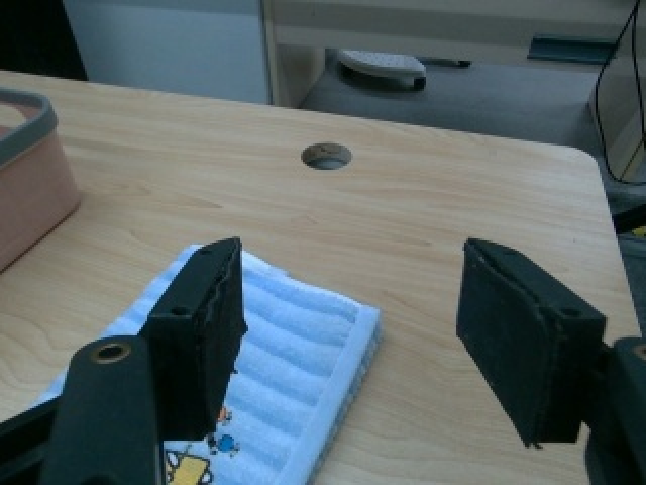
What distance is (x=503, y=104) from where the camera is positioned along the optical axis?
5.668 feet

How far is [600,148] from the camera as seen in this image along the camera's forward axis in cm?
149.5

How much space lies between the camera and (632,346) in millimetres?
66

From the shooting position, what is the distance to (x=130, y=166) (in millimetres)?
418

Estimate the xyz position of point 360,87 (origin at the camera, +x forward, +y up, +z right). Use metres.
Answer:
(1.859, 0.655, 0.157)

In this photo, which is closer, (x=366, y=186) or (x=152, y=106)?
(x=366, y=186)

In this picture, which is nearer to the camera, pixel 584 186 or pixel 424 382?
pixel 424 382

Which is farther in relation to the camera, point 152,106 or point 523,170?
point 152,106

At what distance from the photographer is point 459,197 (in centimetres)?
37.8

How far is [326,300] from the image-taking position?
0.268m

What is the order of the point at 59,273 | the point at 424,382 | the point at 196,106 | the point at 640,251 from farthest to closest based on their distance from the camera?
1. the point at 640,251
2. the point at 196,106
3. the point at 59,273
4. the point at 424,382

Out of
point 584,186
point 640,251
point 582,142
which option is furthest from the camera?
point 582,142

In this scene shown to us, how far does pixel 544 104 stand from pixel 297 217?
1.716 m

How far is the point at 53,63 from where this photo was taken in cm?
132.9

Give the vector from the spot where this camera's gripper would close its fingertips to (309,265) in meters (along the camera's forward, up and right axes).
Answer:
(0.206, -0.008, -0.016)

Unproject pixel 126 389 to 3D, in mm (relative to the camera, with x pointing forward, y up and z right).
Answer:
(58, -20, -26)

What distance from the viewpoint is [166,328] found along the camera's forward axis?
69 millimetres

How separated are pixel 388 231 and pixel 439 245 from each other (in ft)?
0.131

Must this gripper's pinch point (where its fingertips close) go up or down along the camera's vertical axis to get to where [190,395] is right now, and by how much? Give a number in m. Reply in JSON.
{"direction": "down", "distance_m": 0.017}

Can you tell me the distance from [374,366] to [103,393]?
0.217 meters

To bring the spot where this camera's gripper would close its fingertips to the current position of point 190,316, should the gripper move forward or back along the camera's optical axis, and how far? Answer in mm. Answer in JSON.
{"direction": "back", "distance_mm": 43}

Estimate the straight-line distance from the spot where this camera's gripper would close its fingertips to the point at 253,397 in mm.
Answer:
146

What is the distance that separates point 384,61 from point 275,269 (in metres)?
1.722

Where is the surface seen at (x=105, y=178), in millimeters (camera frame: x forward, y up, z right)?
(403, 59, -203)

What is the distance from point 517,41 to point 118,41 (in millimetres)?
1297

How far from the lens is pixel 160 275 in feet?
0.947

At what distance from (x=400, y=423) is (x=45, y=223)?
0.303m
